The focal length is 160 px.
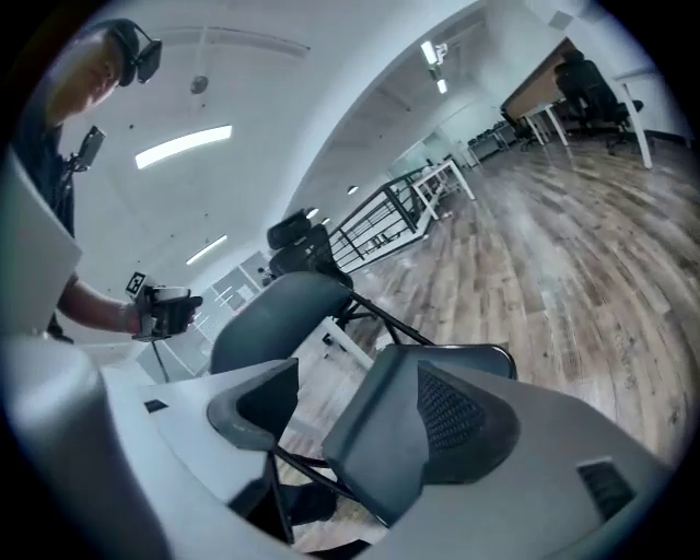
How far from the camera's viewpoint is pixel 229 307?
4.18 m

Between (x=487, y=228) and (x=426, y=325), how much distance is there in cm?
121.1

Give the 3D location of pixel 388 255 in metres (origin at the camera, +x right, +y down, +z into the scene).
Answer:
(0.606, -0.439, 2.936)

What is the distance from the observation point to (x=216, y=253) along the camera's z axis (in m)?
4.20

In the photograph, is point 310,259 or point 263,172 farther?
point 263,172

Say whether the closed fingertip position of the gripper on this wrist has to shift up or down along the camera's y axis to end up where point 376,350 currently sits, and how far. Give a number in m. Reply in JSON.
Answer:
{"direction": "down", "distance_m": 0.475}

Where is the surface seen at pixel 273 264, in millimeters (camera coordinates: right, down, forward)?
(-532, -100, 1003)

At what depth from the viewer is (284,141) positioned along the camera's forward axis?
241.5cm

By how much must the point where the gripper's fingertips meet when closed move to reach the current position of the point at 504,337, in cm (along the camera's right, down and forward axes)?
(68.8, 21.2, 46.6)

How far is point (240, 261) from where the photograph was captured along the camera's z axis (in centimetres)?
464.3

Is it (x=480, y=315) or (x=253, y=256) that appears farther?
(x=253, y=256)

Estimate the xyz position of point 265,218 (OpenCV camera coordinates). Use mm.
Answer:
(-2609, -1773, 4233)

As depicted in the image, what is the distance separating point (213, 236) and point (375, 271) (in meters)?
5.19

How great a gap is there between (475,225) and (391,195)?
1366 mm

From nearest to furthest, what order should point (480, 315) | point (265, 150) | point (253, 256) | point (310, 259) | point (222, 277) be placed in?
1. point (480, 315)
2. point (310, 259)
3. point (265, 150)
4. point (222, 277)
5. point (253, 256)

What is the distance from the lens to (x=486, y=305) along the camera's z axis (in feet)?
2.56

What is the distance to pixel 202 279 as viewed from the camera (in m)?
3.81

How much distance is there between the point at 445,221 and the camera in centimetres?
228.6

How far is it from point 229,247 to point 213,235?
0.63 m

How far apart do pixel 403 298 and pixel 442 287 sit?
0.39 m

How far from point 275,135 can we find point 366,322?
3706 mm

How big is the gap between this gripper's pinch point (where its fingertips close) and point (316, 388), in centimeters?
147.7

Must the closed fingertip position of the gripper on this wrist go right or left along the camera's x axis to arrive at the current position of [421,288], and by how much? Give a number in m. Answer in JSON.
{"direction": "right", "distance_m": 0.591}

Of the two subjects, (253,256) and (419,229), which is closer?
(419,229)

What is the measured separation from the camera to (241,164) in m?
2.86

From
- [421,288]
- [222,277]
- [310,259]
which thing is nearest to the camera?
[310,259]

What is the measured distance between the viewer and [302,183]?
2.96 meters
